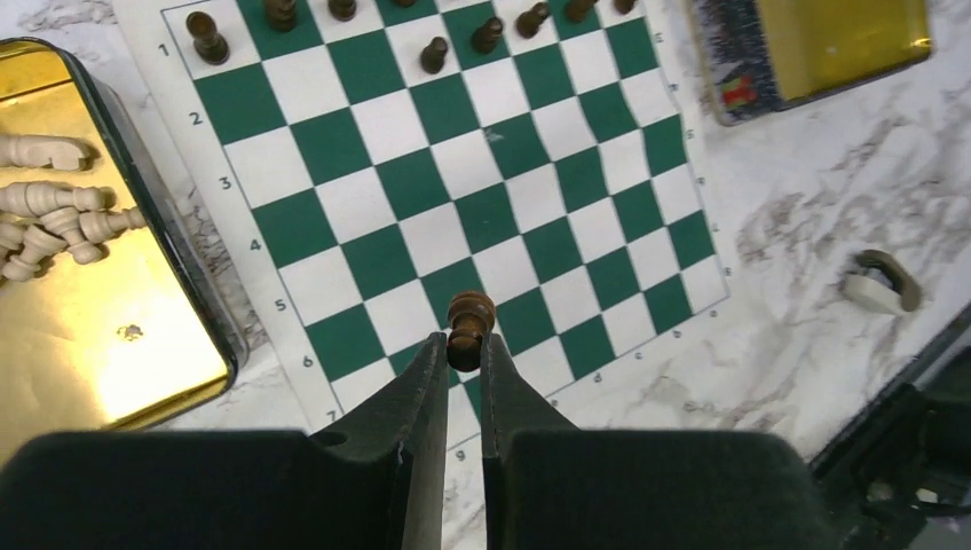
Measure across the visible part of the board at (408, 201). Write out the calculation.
Real size ≈ 34.0 cm
Opposite edges: (212, 215), (707, 181)
Size in pixels = sqrt((707 - 212)^2 + (215 - 181)^2) = 496 px
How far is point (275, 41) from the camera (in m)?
0.279
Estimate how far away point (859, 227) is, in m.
0.440
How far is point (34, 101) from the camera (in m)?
0.240
